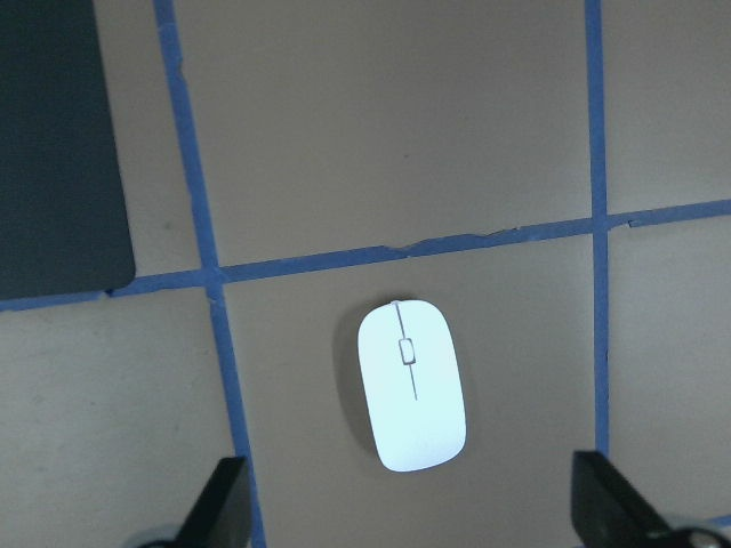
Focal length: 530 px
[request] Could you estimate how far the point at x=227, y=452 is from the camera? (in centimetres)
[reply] The depth is 33.4cm.
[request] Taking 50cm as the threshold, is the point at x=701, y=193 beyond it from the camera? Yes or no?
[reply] no
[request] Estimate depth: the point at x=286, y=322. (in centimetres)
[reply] Approximately 32.1cm.
